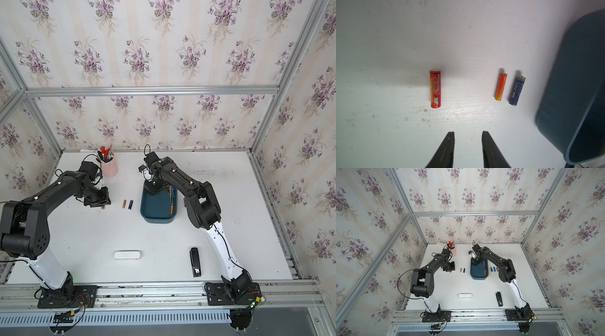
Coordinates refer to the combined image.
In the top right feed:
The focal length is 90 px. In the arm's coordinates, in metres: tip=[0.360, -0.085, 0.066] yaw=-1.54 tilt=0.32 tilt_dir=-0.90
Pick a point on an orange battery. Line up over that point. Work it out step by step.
Orange battery: at (501, 87)
Going straight down, the gripper lands at: (460, 106)
Error right in the image ≈ 0.064 m
Error up in the image ≈ 0.028 m
Image right, in the arm's axes = (cos(yaw), sin(yaw)) = (cos(-1.54), sin(-1.54)) = (0.031, -1.000)
Image up, in the arm's axes = (-sin(yaw), cos(yaw)) = (1.000, 0.031)
Move = error right × image right + error up × image up = 0.064 × (0.031, -1.000) + 0.028 × (1.000, 0.031) = (0.030, -0.063) m
Goal = tip + move = (0.360, -0.085) + (0.030, -0.063) = (0.390, -0.148) m
Length of the move = √(0.030² + (-0.063)²) = 0.070 m
Lined up before the move (within 0.02 m)? 0.070 ≥ 0.02, so no
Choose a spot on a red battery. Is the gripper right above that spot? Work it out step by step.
Red battery: at (435, 88)
Going straight down, the gripper lands at: (460, 106)
Error right in the image ≈ -0.033 m
Error up in the image ≈ 0.034 m
Image right, in the arm's axes = (cos(yaw), sin(yaw)) = (cos(-1.54), sin(-1.54)) = (0.031, -1.000)
Image up, in the arm's axes = (-sin(yaw), cos(yaw)) = (1.000, 0.031)
Move = error right × image right + error up × image up = -0.033 × (0.031, -1.000) + 0.034 × (1.000, 0.031) = (0.033, 0.034) m
Goal = tip + move = (0.360, -0.085) + (0.033, 0.034) = (0.393, -0.051) m
Length of the move = √(0.033² + 0.034²) = 0.047 m
Lined up (within 0.02 m)? 0.047 ≥ 0.02, so no
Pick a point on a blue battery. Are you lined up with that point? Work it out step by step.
Blue battery: at (517, 90)
Going straight down, the gripper lands at: (460, 106)
Error right in the image ≈ 0.094 m
Error up in the image ≈ 0.020 m
Image right, in the arm's axes = (cos(yaw), sin(yaw)) = (cos(-1.54), sin(-1.54)) = (0.031, -1.000)
Image up, in the arm's axes = (-sin(yaw), cos(yaw)) = (1.000, 0.031)
Move = error right × image right + error up × image up = 0.094 × (0.031, -1.000) + 0.020 × (1.000, 0.031) = (0.023, -0.093) m
Goal = tip + move = (0.360, -0.085) + (0.023, -0.093) = (0.383, -0.178) m
Length of the move = √(0.023² + (-0.093)²) = 0.096 m
Lined up (within 0.02 m)? 0.096 ≥ 0.02, so no
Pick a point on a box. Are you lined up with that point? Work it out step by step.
Box: at (580, 87)
Going straight down, the gripper lands at: (460, 106)
Error right in the image ≈ 0.164 m
Error up in the image ≈ 0.032 m
Image right, in the arm's axes = (cos(yaw), sin(yaw)) = (cos(-1.54), sin(-1.54)) = (0.031, -1.000)
Image up, in the arm's axes = (-sin(yaw), cos(yaw)) = (1.000, 0.031)
Move = error right × image right + error up × image up = 0.164 × (0.031, -1.000) + 0.032 × (1.000, 0.031) = (0.037, -0.163) m
Goal = tip + move = (0.360, -0.085) + (0.037, -0.163) = (0.397, -0.248) m
Length of the move = √(0.037² + (-0.163)²) = 0.167 m
Lined up (within 0.02 m)? 0.167 ≥ 0.02, so no
